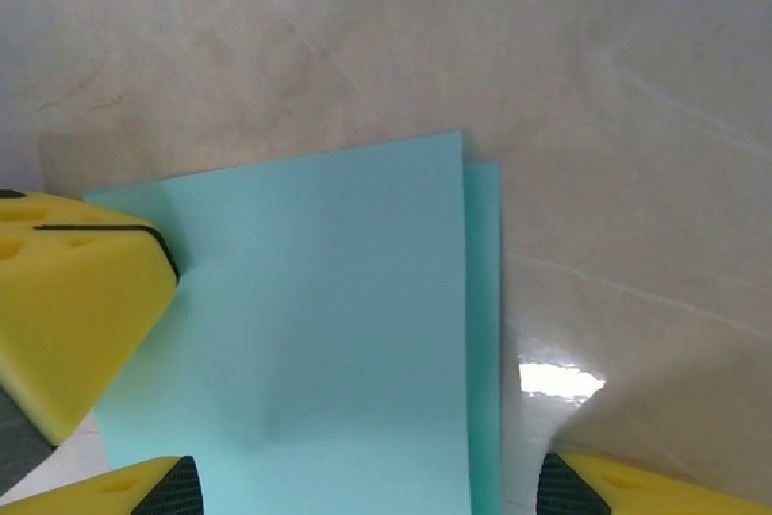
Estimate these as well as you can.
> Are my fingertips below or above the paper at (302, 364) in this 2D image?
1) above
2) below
2
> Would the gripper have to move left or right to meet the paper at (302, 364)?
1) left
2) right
1
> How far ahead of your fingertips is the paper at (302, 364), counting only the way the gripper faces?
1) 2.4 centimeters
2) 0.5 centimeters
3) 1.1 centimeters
1
